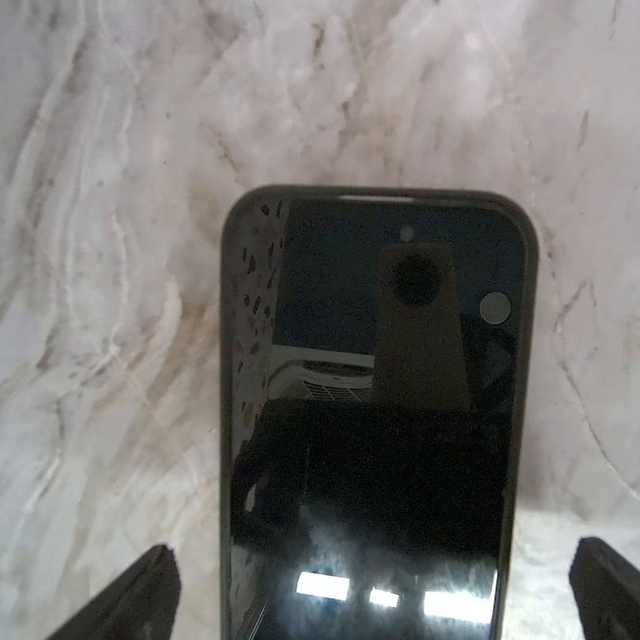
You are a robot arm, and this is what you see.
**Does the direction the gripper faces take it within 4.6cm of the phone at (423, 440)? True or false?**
true

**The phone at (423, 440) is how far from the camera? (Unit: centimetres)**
10.4cm

